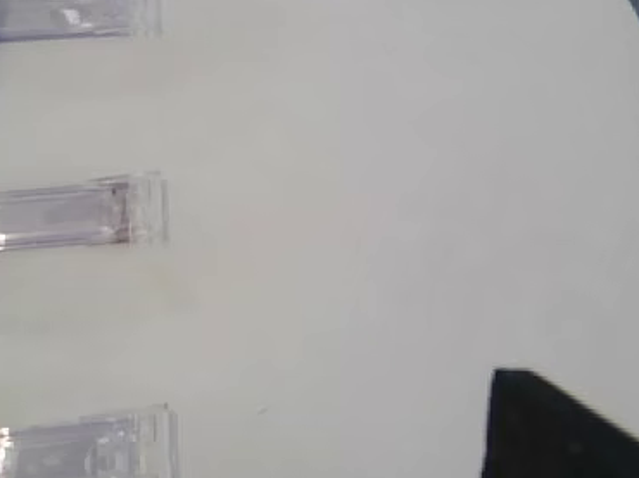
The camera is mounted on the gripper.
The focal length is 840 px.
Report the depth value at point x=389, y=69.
Maybe 43.9 centimetres.

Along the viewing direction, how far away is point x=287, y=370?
Point x=287, y=370 sits about 32.3 centimetres away.

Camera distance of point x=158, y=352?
I'd say 32.2 centimetres.

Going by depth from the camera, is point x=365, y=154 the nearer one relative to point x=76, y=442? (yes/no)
no

